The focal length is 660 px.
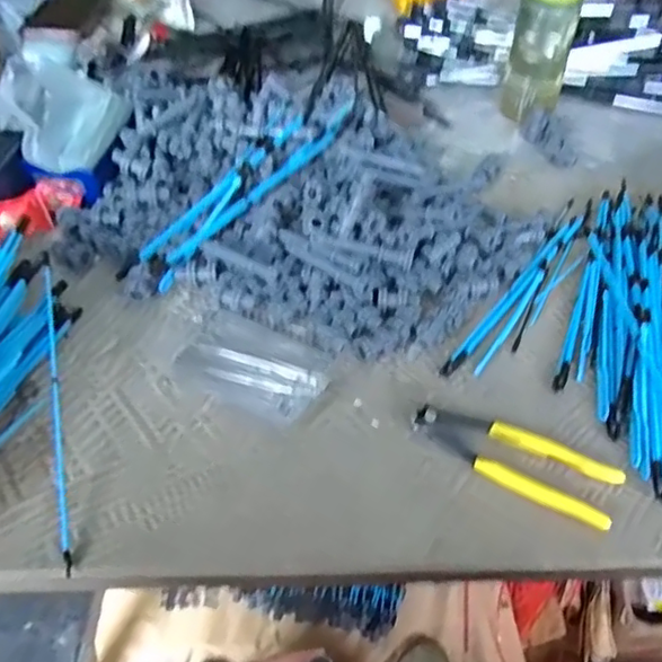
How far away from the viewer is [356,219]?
2.024 feet

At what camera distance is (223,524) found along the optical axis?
0.478m

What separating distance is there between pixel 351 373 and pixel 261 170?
26.1 centimetres

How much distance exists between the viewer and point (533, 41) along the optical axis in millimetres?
723

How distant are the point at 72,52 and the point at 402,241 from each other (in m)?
0.472

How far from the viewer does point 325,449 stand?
510 millimetres

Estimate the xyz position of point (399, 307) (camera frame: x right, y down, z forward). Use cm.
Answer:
(6.3, -2.0, 58.9)

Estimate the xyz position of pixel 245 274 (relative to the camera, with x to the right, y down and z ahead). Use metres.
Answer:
(-0.074, -0.049, 0.612)

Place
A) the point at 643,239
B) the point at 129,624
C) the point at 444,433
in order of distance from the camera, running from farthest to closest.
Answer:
the point at 129,624 > the point at 643,239 > the point at 444,433

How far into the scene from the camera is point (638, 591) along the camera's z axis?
0.949 m

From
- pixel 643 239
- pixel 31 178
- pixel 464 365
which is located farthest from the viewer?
pixel 31 178

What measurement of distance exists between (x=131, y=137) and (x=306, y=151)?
17.5 cm

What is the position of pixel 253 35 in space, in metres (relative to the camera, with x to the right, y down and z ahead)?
(-0.093, -0.367, 0.881)

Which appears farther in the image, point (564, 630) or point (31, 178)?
point (564, 630)

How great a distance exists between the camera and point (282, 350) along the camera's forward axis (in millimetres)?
575

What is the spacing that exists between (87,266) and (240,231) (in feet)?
0.471

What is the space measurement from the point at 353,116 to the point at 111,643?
0.803 metres

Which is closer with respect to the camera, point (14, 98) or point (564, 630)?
point (14, 98)

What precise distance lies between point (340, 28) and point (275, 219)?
42.3 centimetres

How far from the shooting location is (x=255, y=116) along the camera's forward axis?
748 millimetres

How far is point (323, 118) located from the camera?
74.2 centimetres

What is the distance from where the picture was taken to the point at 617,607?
92.3 centimetres

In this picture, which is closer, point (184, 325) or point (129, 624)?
point (184, 325)
